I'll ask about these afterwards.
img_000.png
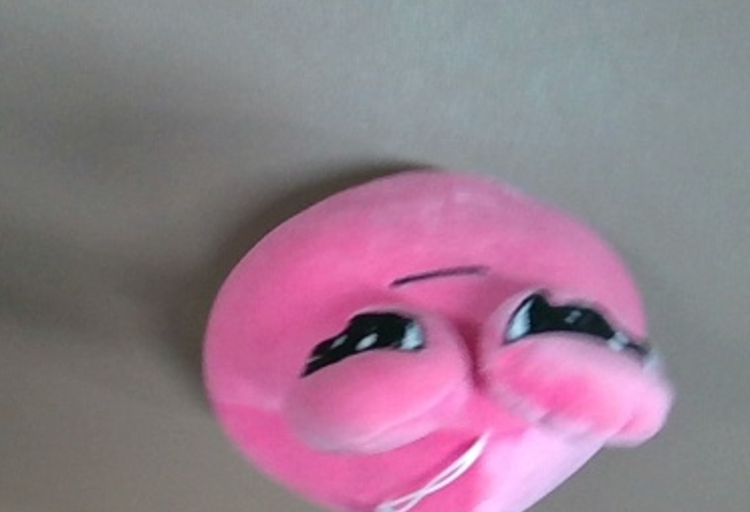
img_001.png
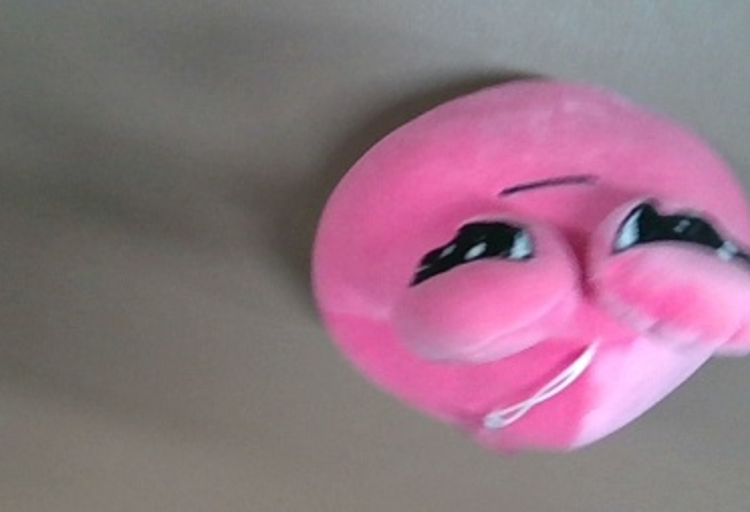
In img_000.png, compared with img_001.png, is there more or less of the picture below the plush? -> Less.
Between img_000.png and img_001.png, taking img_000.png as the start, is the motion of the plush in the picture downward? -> No.
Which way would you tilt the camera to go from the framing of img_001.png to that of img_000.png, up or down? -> Up.
